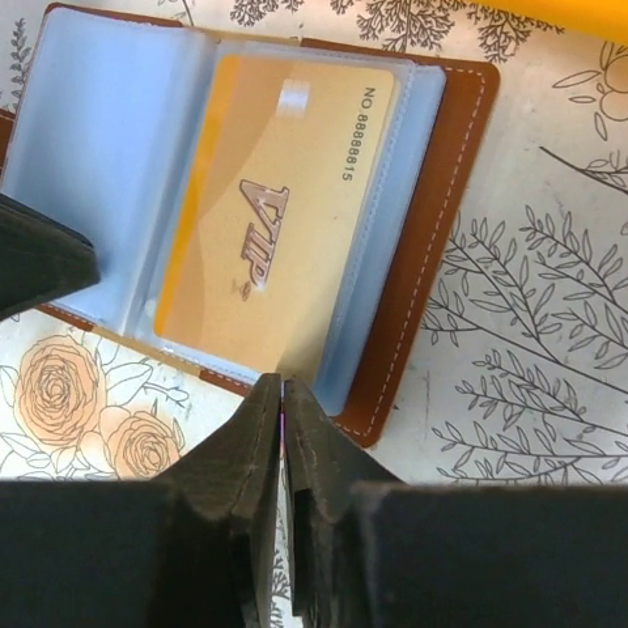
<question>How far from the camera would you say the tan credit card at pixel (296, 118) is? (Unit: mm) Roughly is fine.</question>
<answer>155 millimeters</answer>
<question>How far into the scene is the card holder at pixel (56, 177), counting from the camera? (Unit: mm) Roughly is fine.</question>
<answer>182 millimeters</answer>
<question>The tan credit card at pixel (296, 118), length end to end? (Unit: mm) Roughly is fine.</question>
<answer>85 millimeters</answer>
